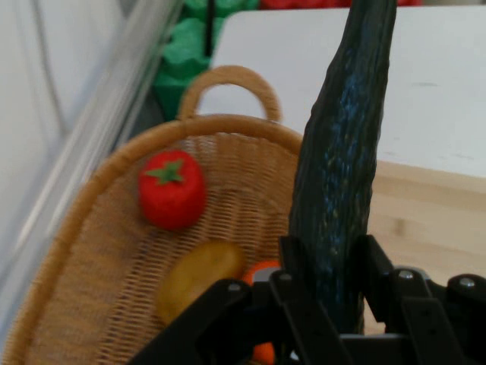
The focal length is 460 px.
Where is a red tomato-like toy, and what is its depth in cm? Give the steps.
Pixel: (171, 179)
Endpoints: (172, 150), (172, 230)
Apparent size = 230 − 150 = 80 px
Real size ≈ 7.9 cm
Depth = focal length × real size ÷ apparent size = 460 × 7.9 ÷ 80 = 45.4 cm
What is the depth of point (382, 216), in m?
0.47
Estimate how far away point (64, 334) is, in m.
0.41
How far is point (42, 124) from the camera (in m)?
0.64
